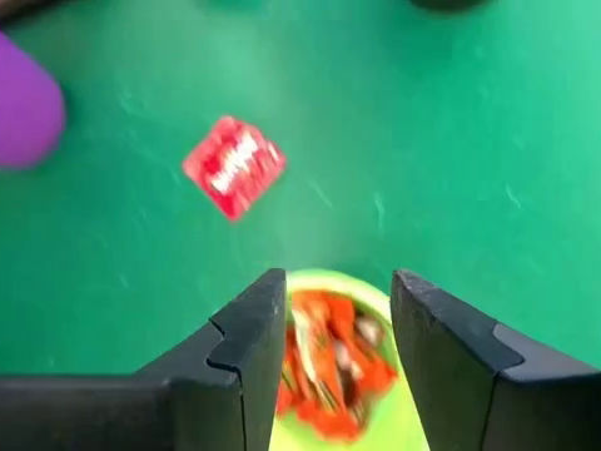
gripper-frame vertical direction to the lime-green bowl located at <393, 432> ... down
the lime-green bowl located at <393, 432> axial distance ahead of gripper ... 4.7 inches
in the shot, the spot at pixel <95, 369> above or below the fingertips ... below
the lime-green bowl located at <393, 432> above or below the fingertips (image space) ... below
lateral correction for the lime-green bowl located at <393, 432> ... right
